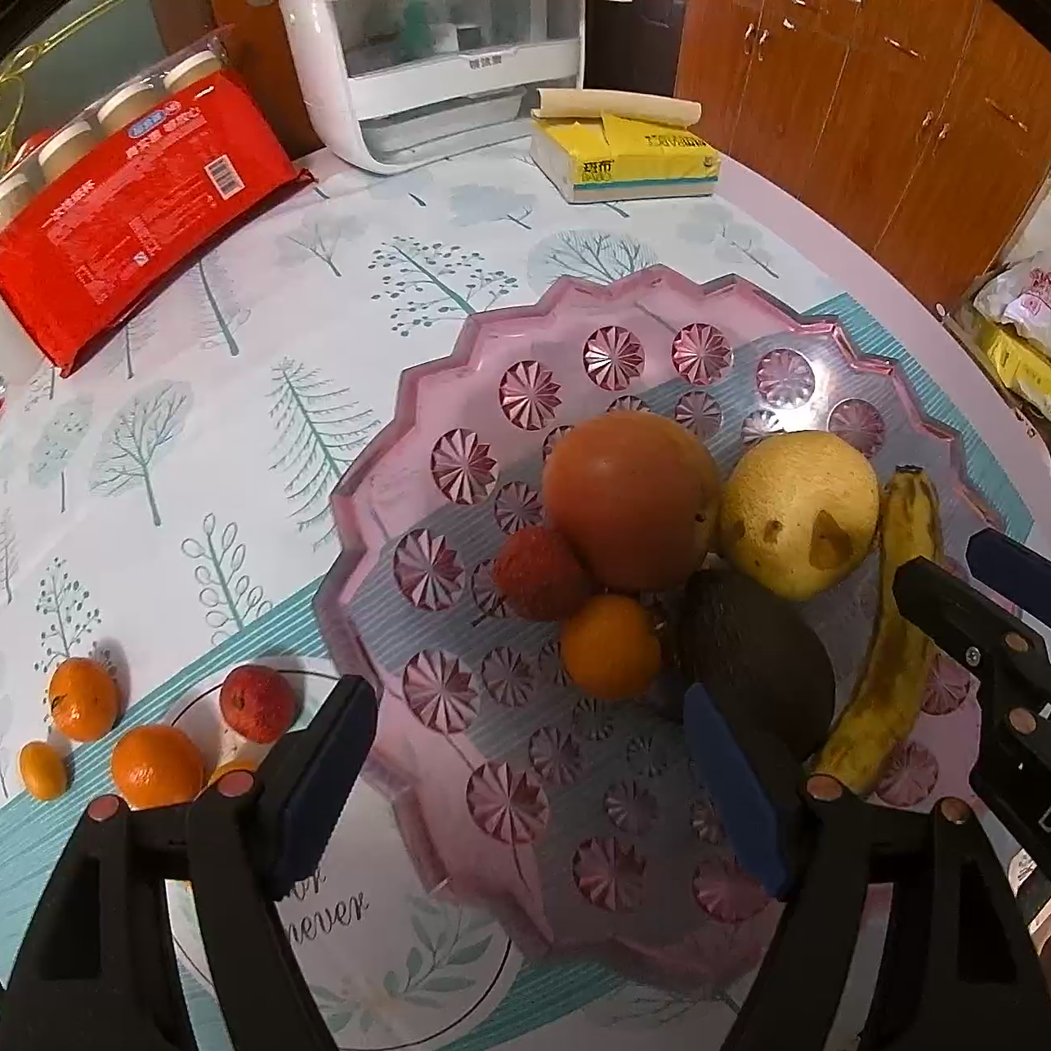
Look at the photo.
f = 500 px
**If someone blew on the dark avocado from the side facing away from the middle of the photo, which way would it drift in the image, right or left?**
left

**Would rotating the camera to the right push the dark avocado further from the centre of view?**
no

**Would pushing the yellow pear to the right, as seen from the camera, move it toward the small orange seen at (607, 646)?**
no

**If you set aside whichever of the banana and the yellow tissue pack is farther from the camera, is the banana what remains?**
yes

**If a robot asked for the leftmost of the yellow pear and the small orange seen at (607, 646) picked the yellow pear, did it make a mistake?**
yes

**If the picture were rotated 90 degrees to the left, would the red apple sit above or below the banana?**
below

